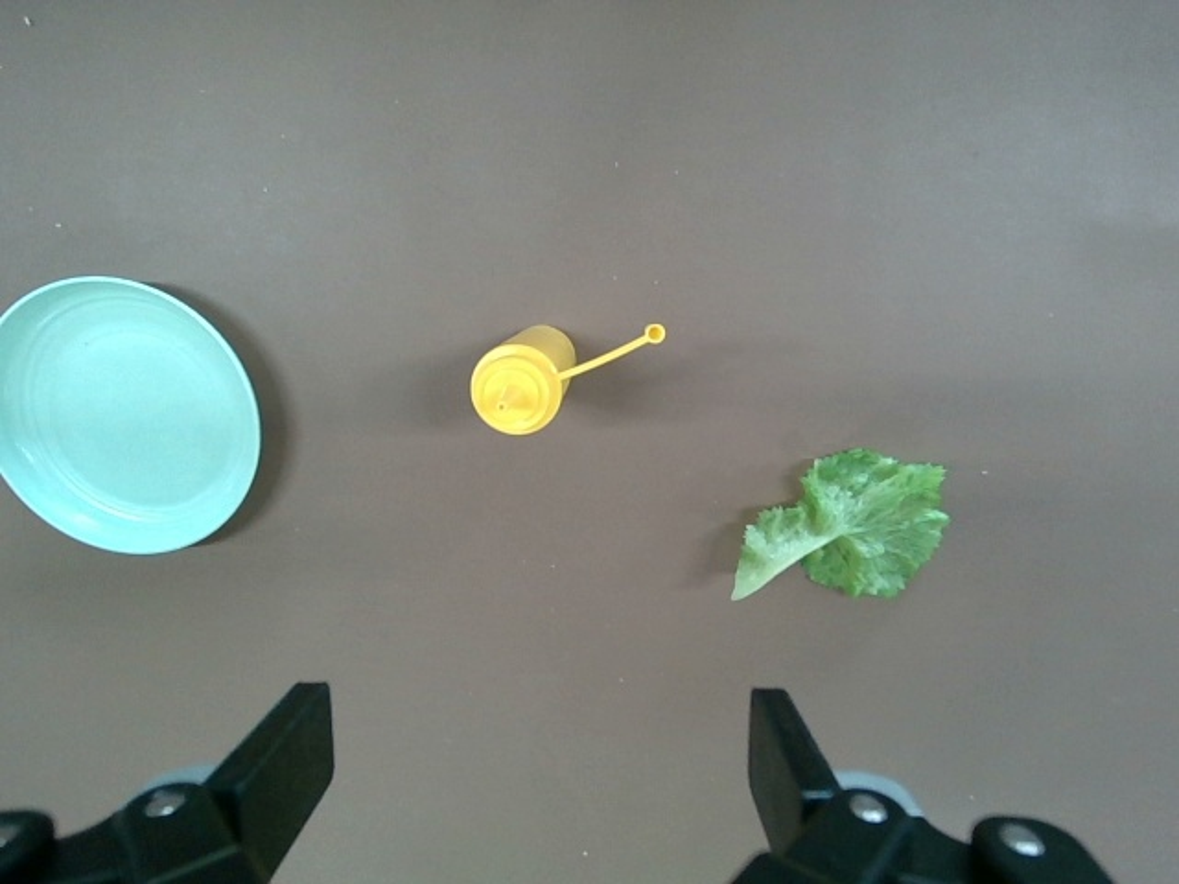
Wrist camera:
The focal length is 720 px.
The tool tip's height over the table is 0.358 m.
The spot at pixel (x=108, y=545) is 0.025 m above the table.
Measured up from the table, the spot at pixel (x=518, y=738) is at 0.000 m.
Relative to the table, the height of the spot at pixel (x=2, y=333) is 0.023 m.
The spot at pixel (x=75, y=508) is 0.016 m above the table.
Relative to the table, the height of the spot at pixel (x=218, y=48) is 0.000 m.
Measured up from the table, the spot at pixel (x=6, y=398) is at 0.016 m.
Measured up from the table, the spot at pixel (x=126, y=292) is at 0.019 m.
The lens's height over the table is 0.502 m.
